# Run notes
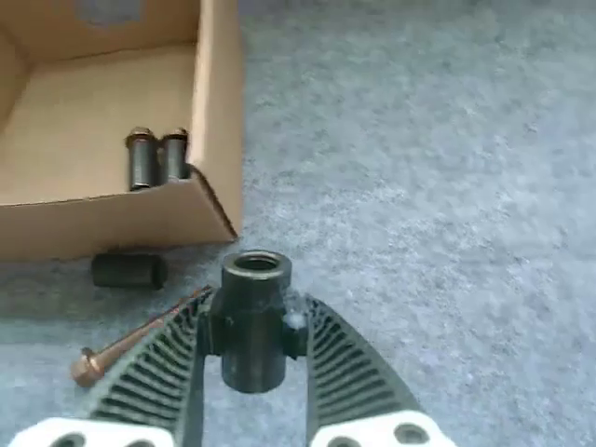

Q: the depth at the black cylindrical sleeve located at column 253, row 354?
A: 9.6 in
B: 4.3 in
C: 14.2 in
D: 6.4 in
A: B
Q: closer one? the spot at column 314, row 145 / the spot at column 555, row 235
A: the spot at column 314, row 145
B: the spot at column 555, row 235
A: B
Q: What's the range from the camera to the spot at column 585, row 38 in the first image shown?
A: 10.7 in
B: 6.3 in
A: A
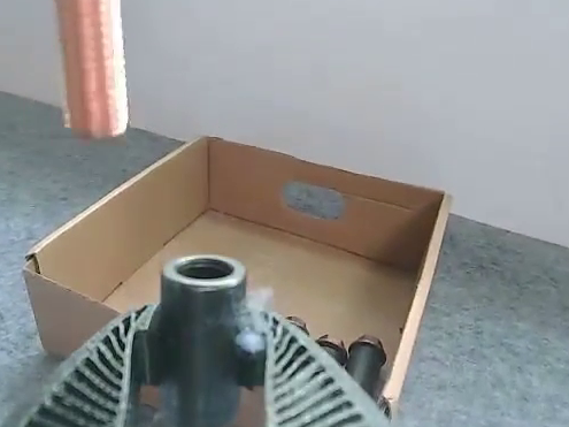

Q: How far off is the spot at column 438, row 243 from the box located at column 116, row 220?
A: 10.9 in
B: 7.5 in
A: B
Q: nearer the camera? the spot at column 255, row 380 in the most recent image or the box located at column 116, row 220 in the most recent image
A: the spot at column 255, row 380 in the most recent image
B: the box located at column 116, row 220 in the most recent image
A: A
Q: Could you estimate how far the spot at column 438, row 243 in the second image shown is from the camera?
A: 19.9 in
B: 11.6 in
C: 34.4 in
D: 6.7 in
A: B
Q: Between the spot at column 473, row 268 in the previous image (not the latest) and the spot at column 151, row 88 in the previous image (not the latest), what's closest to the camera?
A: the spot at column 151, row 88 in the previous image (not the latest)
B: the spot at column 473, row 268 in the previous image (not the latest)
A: B
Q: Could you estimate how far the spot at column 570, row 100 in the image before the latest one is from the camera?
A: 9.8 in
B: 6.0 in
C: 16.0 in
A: A
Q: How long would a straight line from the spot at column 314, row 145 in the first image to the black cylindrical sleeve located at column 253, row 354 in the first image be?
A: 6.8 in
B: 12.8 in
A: A
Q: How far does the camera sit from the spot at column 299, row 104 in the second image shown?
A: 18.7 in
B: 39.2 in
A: A
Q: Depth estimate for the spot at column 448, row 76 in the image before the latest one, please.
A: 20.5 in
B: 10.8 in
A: B
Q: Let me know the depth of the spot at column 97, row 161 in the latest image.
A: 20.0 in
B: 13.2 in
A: A
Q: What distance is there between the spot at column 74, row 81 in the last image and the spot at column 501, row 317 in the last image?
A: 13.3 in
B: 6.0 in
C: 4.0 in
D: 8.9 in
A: A
